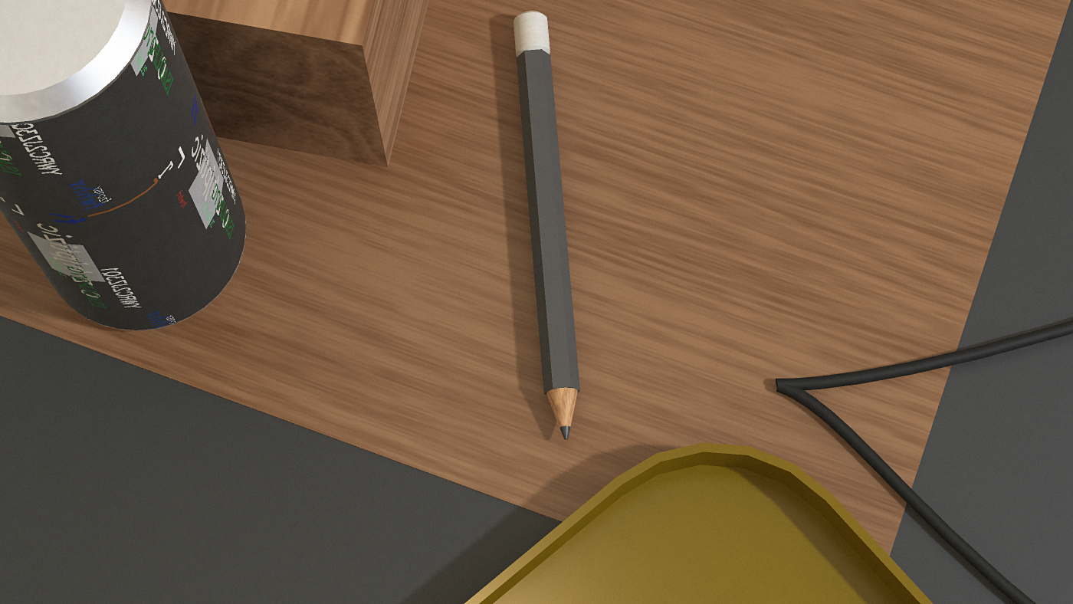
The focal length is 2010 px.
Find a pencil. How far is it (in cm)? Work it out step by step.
Location: (546, 217)
Endpoints: (530, 10), (566, 439)
Apparent size = sqrt((566 - 530)^2 + (439 - 10)^2) = 431 px
Actual size ≈ 11.7 cm
Distance from the camera = focal length * actual size / apparent size = 2010 * 11.7 / 431 = 54.6 cm
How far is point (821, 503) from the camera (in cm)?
48.9
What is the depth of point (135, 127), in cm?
41.8
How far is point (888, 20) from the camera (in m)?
0.544
